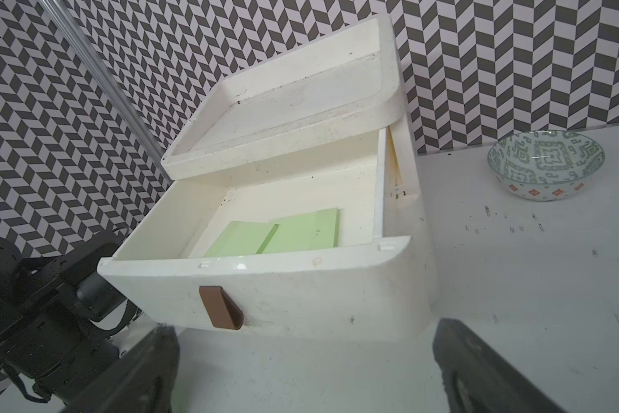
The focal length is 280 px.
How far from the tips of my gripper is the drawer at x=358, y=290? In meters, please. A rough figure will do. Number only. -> 0.07
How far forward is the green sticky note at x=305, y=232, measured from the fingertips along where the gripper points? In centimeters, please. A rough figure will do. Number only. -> 15
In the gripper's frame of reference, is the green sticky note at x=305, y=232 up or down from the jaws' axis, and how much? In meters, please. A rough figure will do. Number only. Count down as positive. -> 0.08
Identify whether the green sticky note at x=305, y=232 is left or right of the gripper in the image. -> right
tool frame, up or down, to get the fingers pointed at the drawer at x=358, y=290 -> down
